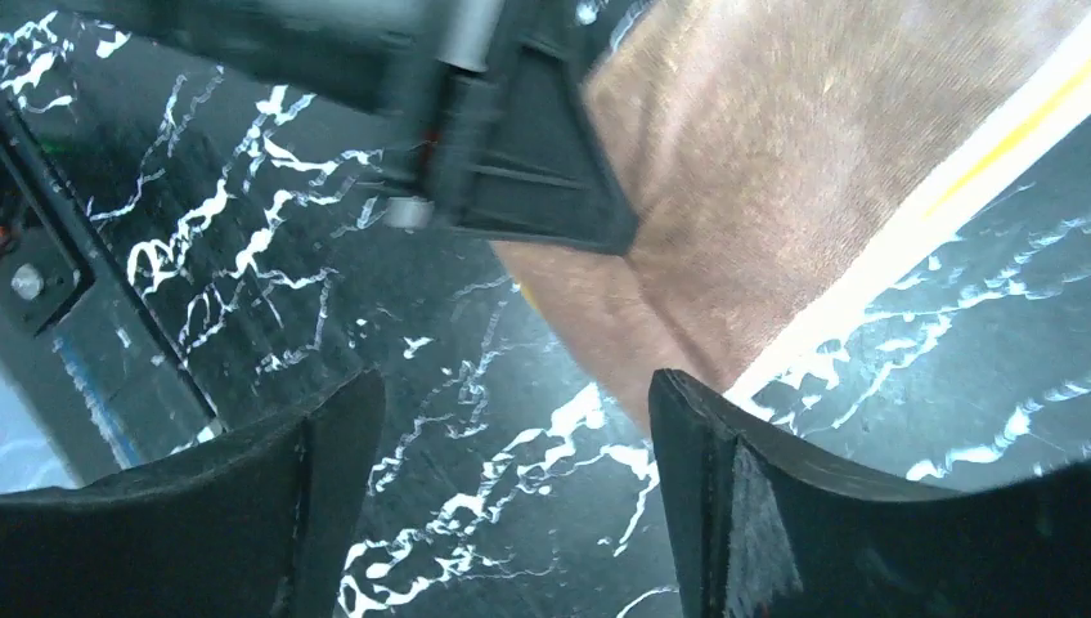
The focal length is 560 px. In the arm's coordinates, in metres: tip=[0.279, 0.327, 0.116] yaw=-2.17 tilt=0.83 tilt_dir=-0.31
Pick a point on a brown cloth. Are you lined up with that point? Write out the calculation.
Brown cloth: pixel (782, 108)
Where the gripper would land if lowered vertically: (586, 336)
Gap right in the image: about 0.073 m
Gap up in the image: about 0.085 m
Image right, in the arm's axes = (cos(yaw), sin(yaw)) = (cos(-2.17), sin(-2.17)) = (-0.564, -0.826)
Image up, in the arm's axes = (-sin(yaw), cos(yaw)) = (0.826, -0.564)
Move = gap right * image right + gap up * image up = 0.073 * (-0.564, -0.826) + 0.085 * (0.826, -0.564) = (0.029, -0.108) m
Goal = tip + move = (0.279, 0.327) + (0.029, -0.108) = (0.308, 0.219) m
Distance to move = sqrt(0.029^2 + (-0.108)^2) = 0.112 m
Lined up (within 0.02 m)? 0.112 >= 0.02, so no
